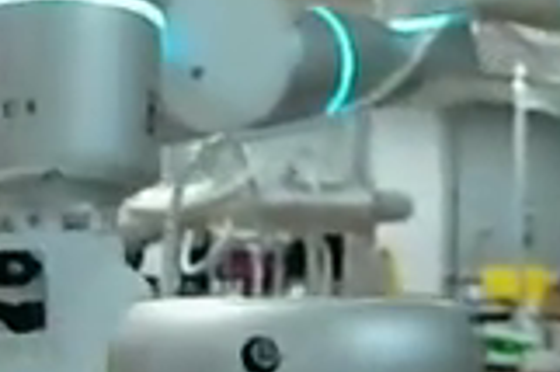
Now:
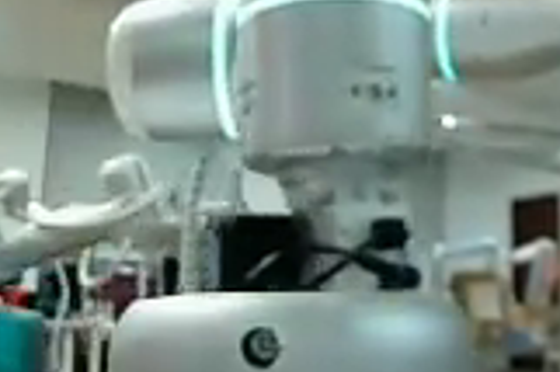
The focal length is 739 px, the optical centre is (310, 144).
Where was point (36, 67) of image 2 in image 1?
hidden
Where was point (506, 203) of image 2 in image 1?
out of view
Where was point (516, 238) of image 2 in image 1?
out of view
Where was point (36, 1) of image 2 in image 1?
out of view
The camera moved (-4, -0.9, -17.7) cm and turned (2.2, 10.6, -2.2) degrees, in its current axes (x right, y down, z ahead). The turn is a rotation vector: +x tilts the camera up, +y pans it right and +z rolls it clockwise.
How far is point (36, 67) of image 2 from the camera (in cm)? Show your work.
Match in image 1: hidden, so can't triangulate
Depth by eye ≈ 497.3 cm
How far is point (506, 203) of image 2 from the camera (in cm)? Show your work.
Match in image 1: out of view, so can't triangulate
Depth by eye ≈ 565.2 cm
